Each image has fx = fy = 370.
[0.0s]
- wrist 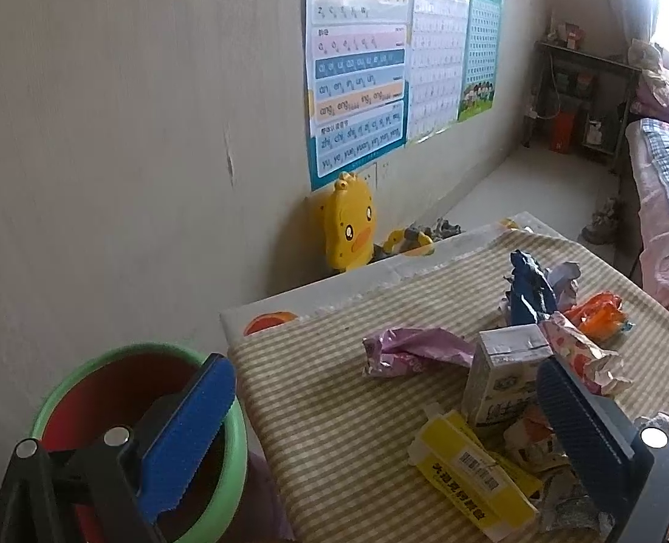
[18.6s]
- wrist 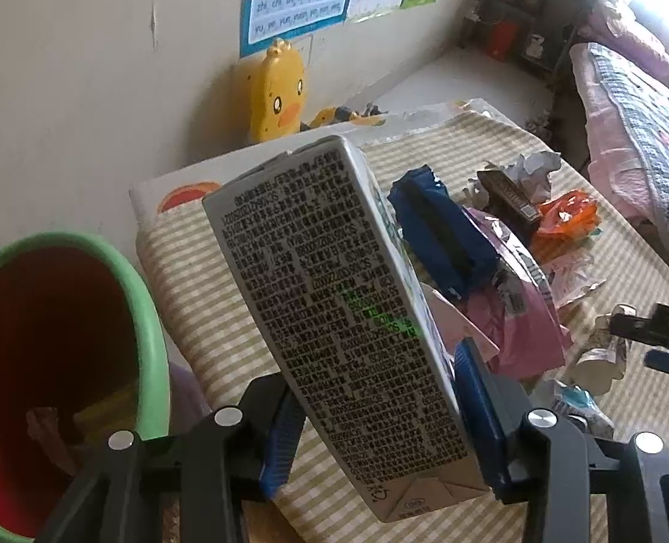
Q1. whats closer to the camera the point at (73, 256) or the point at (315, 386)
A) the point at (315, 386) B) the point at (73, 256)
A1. A) the point at (315, 386)

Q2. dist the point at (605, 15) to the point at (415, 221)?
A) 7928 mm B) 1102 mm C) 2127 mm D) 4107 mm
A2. C) 2127 mm

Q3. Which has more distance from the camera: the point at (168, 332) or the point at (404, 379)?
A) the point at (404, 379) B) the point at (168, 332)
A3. B) the point at (168, 332)

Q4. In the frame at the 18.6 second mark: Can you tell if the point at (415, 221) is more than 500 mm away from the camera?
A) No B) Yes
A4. A) No

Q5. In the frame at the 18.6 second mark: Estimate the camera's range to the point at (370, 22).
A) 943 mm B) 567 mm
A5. A) 943 mm

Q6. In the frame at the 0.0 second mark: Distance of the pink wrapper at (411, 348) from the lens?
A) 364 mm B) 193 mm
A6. A) 364 mm

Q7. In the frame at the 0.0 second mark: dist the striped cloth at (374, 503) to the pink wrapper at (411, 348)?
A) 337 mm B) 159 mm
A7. B) 159 mm

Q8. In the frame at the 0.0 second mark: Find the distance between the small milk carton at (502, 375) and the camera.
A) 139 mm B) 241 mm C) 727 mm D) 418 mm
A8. B) 241 mm

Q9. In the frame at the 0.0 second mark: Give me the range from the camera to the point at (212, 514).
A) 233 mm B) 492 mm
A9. A) 233 mm

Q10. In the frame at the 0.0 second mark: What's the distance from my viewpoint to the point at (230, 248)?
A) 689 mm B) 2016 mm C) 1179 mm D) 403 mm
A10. A) 689 mm

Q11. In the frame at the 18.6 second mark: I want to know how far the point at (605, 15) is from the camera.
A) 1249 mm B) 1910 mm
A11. A) 1249 mm

